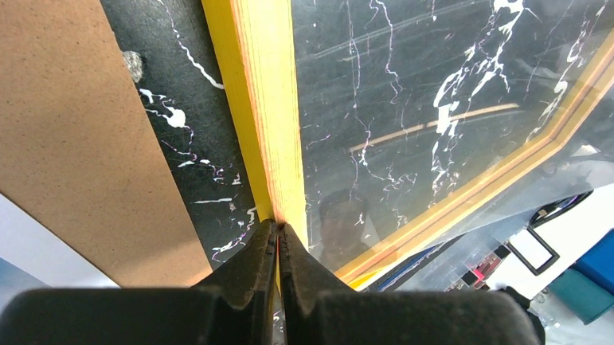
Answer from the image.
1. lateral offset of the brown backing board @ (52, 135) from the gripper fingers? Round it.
Left: 0.05 meters.
